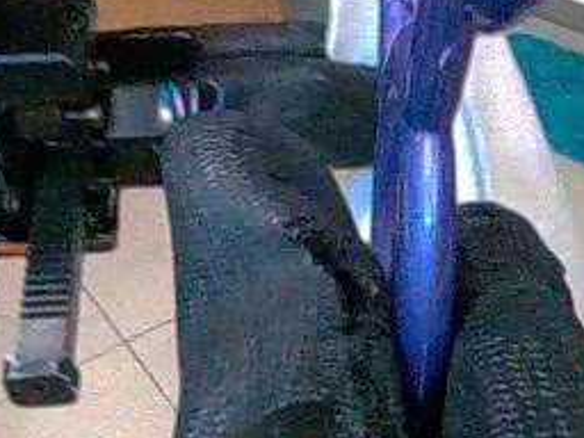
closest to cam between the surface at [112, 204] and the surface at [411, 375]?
surface at [411, 375]
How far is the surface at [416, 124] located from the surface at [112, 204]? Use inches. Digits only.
5.0
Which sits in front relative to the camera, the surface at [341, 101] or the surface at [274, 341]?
surface at [274, 341]
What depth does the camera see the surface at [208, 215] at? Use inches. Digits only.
3.1
